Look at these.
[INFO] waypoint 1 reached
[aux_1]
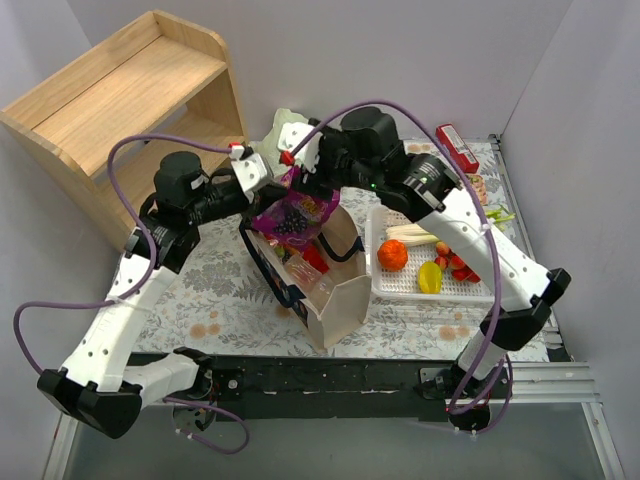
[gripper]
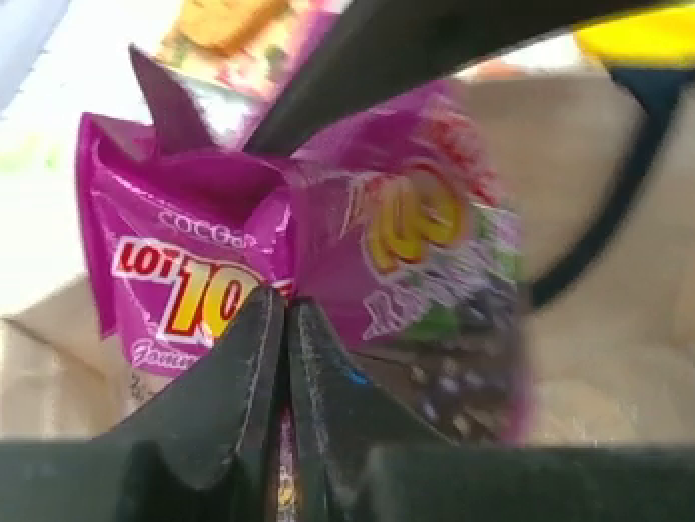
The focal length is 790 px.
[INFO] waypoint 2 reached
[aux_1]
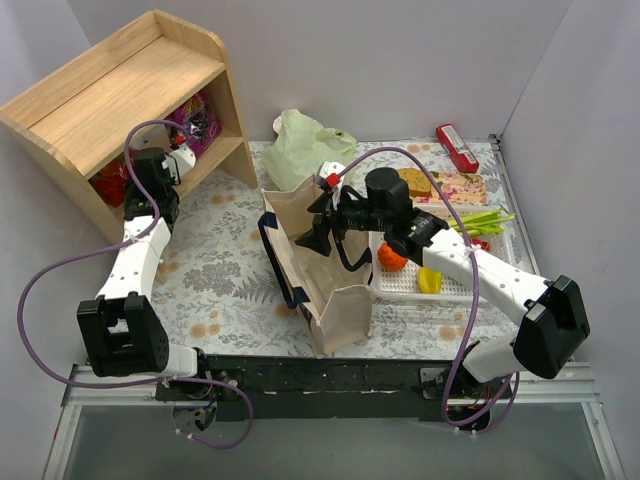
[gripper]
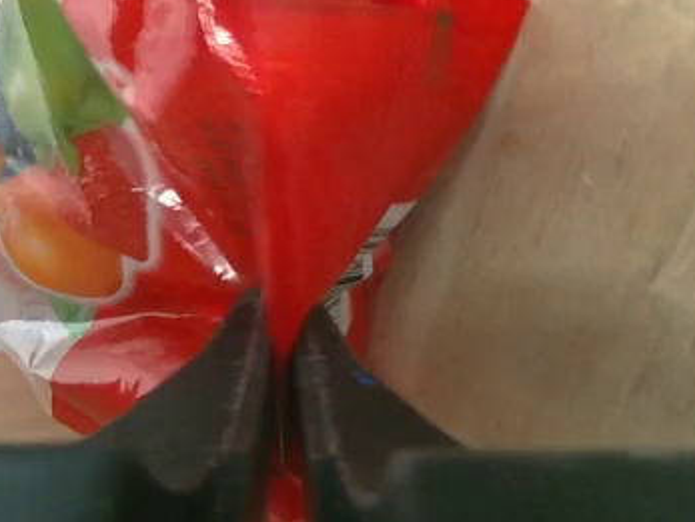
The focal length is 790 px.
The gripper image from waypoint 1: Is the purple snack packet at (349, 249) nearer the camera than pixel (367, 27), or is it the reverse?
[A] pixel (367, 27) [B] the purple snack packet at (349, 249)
A
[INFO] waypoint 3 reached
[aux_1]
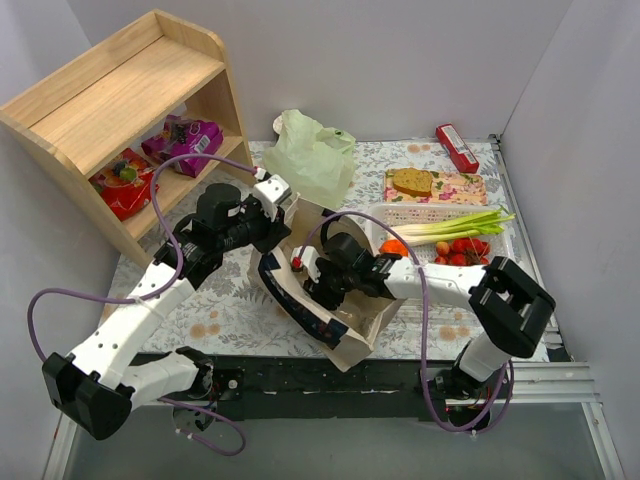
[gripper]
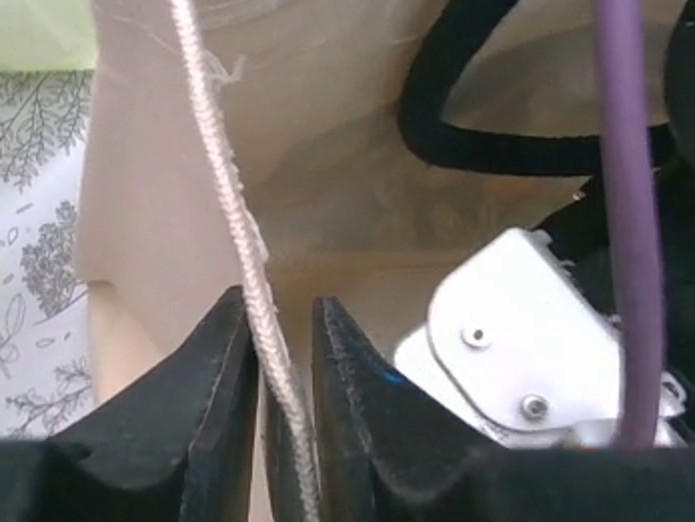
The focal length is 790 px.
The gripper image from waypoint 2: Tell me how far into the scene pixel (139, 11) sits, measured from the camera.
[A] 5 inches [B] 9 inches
A
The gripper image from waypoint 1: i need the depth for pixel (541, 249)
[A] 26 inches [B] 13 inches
B
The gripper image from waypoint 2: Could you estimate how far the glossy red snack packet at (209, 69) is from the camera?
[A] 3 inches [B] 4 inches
B
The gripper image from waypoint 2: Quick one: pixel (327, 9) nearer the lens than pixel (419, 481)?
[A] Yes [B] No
B
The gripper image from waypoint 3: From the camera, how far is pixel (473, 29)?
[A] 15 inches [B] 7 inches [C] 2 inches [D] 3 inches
B
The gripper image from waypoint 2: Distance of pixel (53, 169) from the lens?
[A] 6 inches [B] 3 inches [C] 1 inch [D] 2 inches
A
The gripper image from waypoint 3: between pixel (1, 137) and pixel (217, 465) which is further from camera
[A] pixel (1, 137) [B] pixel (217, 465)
A
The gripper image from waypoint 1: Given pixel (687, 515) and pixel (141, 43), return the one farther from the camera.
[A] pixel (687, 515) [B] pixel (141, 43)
B
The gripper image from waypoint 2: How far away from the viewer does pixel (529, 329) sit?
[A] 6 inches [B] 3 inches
A
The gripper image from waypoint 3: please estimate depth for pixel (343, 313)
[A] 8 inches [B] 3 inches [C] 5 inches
C
